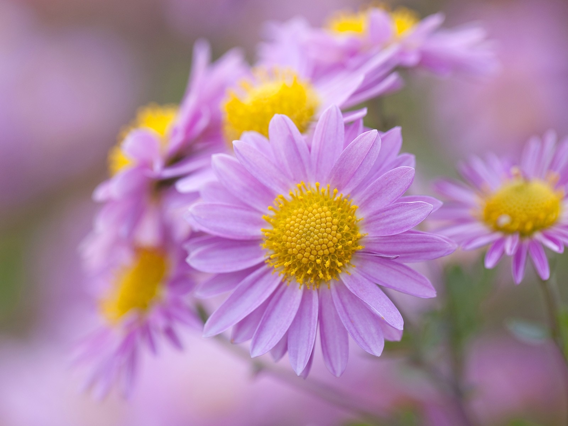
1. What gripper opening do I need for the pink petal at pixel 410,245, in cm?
0.6 cm
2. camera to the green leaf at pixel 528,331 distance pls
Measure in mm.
176 mm
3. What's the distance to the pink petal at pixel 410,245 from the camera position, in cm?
15.3 cm
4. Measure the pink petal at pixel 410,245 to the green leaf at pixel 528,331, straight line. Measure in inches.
1.7 in
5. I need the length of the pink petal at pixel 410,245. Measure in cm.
1.9 cm
